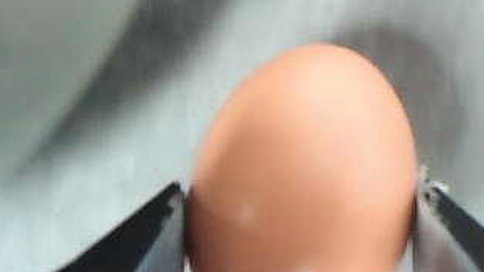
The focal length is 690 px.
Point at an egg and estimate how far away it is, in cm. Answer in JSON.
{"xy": [301, 200], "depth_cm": 11.2}
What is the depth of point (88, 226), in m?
0.164
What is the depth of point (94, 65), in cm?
13.4
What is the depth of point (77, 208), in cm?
16.4
